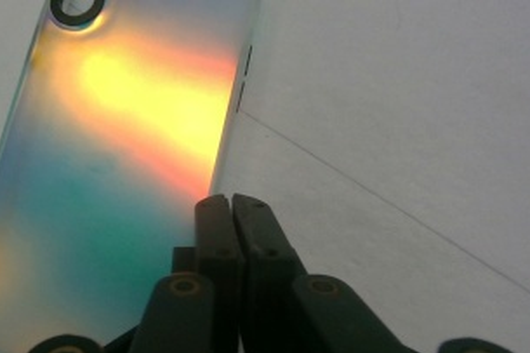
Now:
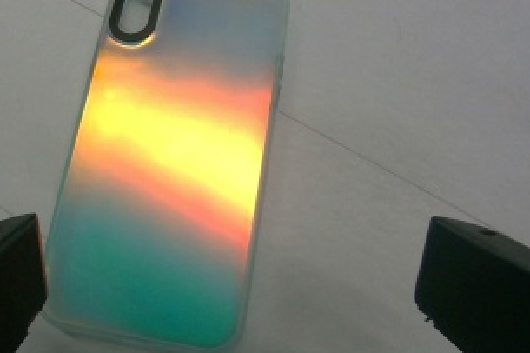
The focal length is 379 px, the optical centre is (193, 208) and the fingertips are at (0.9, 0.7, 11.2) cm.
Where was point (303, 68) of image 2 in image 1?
[275, 60]
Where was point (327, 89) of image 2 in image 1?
[303, 86]
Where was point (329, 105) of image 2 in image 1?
[303, 105]
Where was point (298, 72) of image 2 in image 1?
[270, 67]
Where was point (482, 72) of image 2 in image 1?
[496, 70]
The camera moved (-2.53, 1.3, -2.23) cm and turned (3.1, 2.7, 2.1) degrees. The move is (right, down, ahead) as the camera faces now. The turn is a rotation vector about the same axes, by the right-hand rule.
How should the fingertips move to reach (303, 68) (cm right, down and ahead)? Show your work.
Match in image 1: (275, 60)
Lens distortion: small
With the camera's turn undone = (275, 60) rotated by (-3.1, -2.7, -2.1) degrees = (250, 82)
Parallax in x = 250 - 303 = -53 px
Pixels from centre = 250 - 193 = 57 px
Depth = (focal length * move right - pixels from centre * move ahead) / parallax = (379 * (-2.53) - 57 * (-2.23)) / (-53) = (-958.87 - (-127.11)) / (-53) = -831.76 / (-53) = 15.7 cm
Right of the camera = (x - centre x) * depth / focal length = (303 - 193) * 15.7 / 379 = 4.6 cm
Down from the camera = (y - centre y) * depth / focal length = (68 - 208) * 15.7 / 379 = -5.8 cm
From the fingertips = (right, down, depth) - fingertips = (4.6, -5.8, 15.7) - (0.9, 0.7, 11.2) = (3.7, -6.5, 4.5) cm
Would closing now pinch that exact spot? no
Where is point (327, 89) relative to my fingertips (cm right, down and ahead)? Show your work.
Match in image 1: (303, 86)
Lens distortion: small
With the camera's turn undone = (303, 86) rotated by (-3.1, -2.7, -2.1) degrees = (278, 106)
Parallax in x = 278 - 327 = -49 px
Pixels from centre = 278 - 193 = 85 px
Depth = (focal length * move right - pixels from centre * move ahead) / parallax = (379 * (-2.53) - 85 * (-2.23)) / (-49) = (-958.87 - (-189.55)) / (-49) = -769.32 / (-49) = 15.7 cm
Right of the camera = (x - centre x) * depth / focal length = (327 - 193) * 15.7 / 379 = 5.6 cm
Down from the camera = (y - centre y) * depth / focal length = (89 - 208) * 15.7 / 379 = -4.9 cm
From the fingertips = (right, down, depth) - fingertips = (5.6, -4.9, 15.7) - (0.9, 0.7, 11.2) = (4.7, -5.6, 4.5) cm
Would closing now pinch that exact spot? no
